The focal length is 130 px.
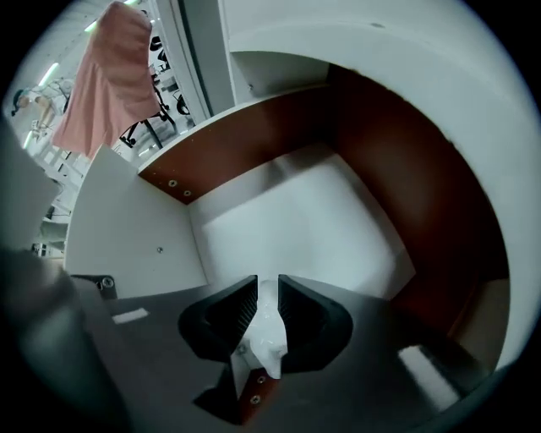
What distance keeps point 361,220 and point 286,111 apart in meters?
0.173

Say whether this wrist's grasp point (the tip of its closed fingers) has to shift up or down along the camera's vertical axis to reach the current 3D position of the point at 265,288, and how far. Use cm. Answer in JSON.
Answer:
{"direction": "down", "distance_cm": 3.8}

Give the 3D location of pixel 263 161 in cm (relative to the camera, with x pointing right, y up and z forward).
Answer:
(-1.3, 8.7, 20.3)

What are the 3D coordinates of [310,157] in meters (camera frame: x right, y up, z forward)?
(0.064, 0.091, 0.192)

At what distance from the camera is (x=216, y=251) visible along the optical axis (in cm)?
16.8

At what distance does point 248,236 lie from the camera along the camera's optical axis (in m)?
0.167

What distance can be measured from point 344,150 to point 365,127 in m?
0.058

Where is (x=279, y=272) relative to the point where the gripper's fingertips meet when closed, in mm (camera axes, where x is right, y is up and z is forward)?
(17, -18, 40)

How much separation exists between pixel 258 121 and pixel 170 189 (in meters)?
0.155

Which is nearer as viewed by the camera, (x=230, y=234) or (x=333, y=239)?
(x=333, y=239)

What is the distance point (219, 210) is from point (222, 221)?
0.020 meters

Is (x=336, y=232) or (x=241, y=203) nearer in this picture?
(x=336, y=232)

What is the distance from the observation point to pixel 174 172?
141mm

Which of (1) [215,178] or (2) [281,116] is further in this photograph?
(1) [215,178]

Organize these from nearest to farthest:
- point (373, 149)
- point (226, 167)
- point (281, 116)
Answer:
1. point (373, 149)
2. point (281, 116)
3. point (226, 167)

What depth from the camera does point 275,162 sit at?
0.199m

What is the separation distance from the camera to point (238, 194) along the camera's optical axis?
19.1 cm

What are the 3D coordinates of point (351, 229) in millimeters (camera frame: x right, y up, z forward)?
(101, -19, 146)

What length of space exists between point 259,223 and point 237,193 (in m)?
0.062

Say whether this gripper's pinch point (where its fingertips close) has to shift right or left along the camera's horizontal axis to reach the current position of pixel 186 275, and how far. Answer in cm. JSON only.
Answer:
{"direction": "left", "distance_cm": 9.5}

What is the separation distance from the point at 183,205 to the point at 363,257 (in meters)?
0.277

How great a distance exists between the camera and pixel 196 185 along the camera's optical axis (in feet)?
0.594

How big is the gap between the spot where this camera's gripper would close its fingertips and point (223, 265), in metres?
0.080

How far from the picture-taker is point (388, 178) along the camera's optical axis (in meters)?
0.121

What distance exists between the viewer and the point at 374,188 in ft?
0.485

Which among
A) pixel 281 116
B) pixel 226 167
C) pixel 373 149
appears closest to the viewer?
pixel 373 149

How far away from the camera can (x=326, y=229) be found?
152mm
